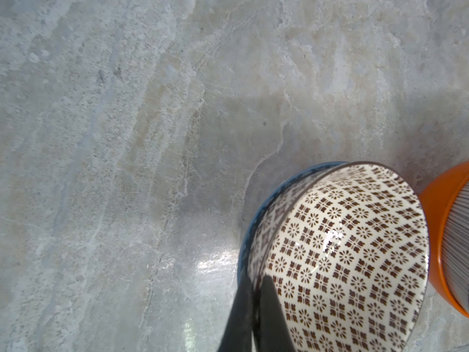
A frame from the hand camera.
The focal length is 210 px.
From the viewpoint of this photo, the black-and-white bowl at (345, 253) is 15 cm away.
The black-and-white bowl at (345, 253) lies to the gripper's right.
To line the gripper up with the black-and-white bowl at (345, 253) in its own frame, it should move 6 cm to the right and 3 cm down.
